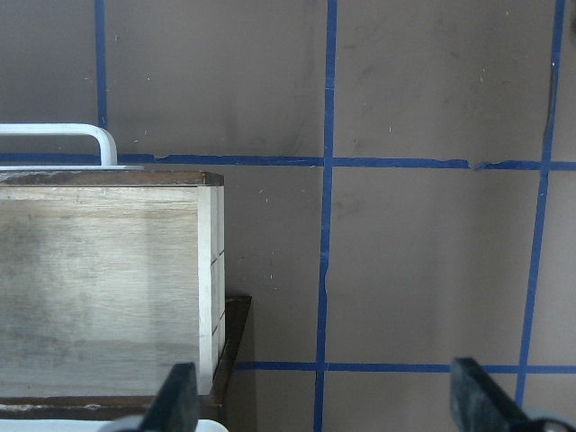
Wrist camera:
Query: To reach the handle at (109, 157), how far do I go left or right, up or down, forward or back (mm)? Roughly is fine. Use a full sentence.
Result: The three-part move needed to put the fingertips on the handle at (109, 157) is 145 mm to the left, 86 mm up and 153 mm forward.
